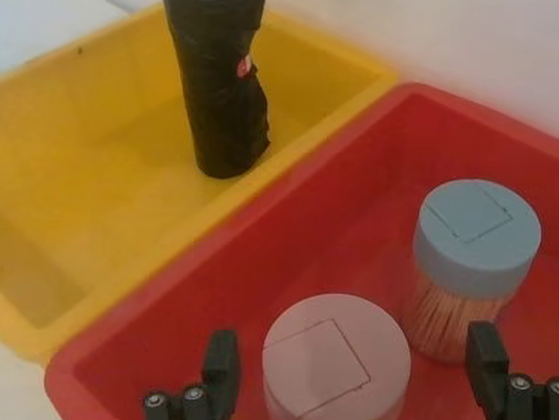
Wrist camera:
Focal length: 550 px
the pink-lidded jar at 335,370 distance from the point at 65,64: 0.265 m.
